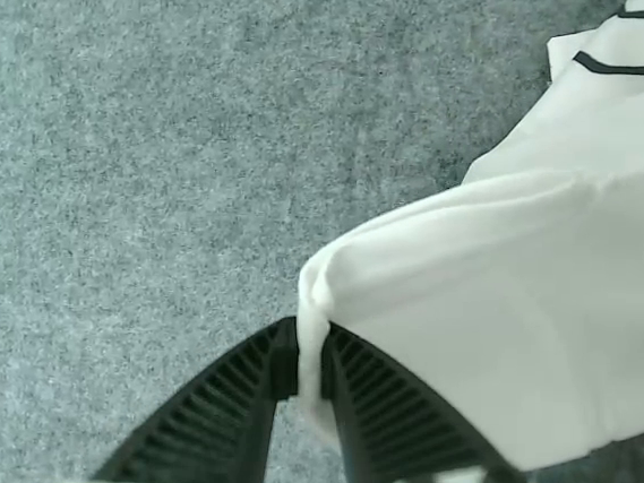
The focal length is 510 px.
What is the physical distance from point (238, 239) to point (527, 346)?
0.14 meters

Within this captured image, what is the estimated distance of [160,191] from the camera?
25.5 cm

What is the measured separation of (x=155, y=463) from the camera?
84mm

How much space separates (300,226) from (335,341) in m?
0.12

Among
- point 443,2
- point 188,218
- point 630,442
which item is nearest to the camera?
point 630,442

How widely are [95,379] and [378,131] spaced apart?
18.6 cm

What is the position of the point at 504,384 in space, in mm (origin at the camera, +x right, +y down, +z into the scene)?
(62, 49, 173)

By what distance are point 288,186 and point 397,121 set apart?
0.189ft

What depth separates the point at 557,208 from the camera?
17.0 cm

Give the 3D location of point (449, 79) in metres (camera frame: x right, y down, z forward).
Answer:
(0.055, -0.070, 0.221)

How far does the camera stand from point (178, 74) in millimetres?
256

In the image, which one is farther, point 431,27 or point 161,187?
point 161,187

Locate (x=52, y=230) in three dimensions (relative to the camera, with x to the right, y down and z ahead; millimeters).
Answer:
(-140, -6, 271)

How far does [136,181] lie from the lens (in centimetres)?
25.9

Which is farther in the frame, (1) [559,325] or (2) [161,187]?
(2) [161,187]

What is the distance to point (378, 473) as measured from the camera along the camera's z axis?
83 mm

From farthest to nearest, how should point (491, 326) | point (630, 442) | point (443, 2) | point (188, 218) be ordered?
point (188, 218), point (443, 2), point (630, 442), point (491, 326)

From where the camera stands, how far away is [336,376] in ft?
0.36

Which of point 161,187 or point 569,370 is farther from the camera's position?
point 161,187

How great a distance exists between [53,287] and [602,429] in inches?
10.15

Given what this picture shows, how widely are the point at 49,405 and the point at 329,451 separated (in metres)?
0.15

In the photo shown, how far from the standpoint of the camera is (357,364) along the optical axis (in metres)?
0.12

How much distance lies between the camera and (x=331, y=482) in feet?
0.74
